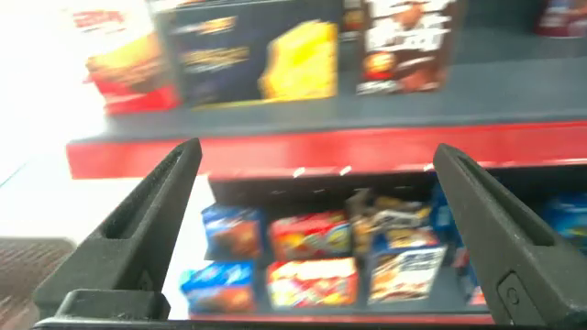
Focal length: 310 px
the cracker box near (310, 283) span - 0.16 meters
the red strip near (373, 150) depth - 0.30 meters
